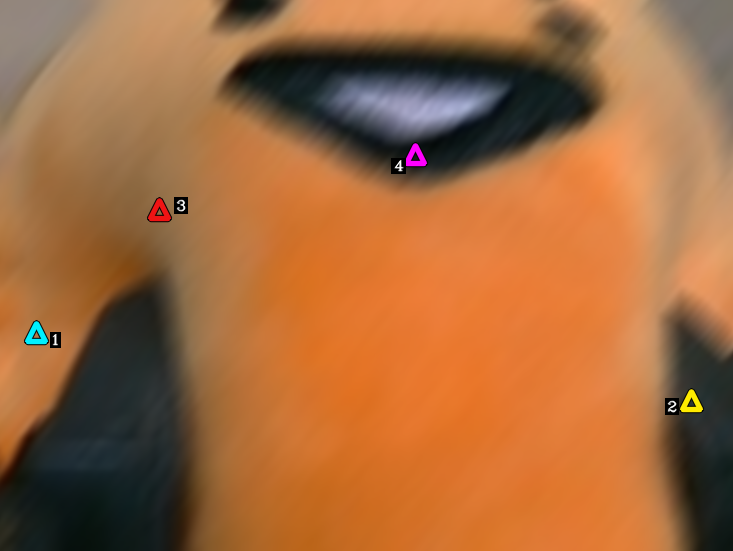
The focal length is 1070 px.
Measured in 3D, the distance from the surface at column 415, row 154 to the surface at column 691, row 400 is 1 in.
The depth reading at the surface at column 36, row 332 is 5 in.
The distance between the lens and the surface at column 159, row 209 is 4 in.
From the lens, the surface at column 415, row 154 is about 4 in away.
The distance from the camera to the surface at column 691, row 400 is 3 in.
